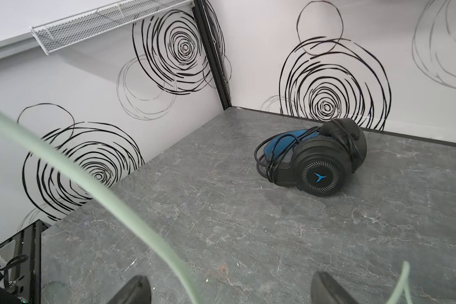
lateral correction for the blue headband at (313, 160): right
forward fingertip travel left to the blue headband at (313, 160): 0.255m
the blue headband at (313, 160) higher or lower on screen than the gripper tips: higher
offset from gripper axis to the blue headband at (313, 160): right 0.141m and down 0.074m
